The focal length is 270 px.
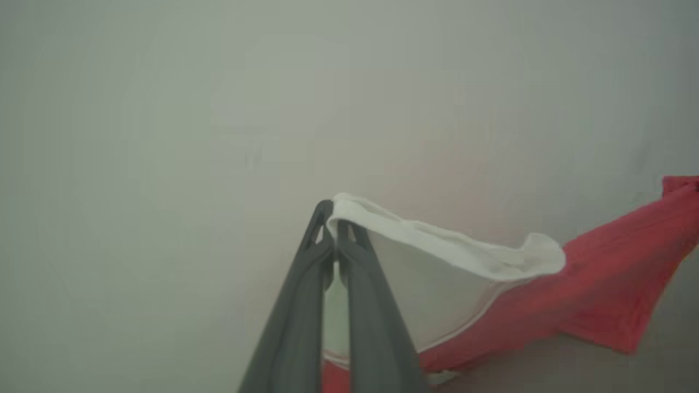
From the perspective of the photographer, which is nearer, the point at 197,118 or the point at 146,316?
the point at 197,118

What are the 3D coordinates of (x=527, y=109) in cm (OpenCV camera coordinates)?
(24.0, -10.3, 35.6)

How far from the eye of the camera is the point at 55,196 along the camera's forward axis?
249 millimetres

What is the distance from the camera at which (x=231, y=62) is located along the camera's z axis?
10.21 inches

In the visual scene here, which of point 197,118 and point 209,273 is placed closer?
point 197,118

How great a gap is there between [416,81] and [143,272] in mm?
375

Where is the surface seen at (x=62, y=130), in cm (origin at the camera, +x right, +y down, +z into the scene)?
(-27.0, -5.2, 23.8)

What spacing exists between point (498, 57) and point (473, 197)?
181 millimetres

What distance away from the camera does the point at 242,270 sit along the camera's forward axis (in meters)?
0.314

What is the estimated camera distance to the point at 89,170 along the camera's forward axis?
25.2 centimetres

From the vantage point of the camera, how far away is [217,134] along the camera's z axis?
272 millimetres

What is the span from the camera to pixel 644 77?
40.4cm

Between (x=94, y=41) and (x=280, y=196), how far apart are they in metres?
0.221

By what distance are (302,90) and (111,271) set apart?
0.286 metres

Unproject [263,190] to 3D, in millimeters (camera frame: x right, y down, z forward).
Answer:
(-95, 5, 297)

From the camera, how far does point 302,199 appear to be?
0.310 m

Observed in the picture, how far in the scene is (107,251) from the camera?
10.79 inches

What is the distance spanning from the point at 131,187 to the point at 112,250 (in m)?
0.075

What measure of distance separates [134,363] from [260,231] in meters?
0.233

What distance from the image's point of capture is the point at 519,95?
347mm
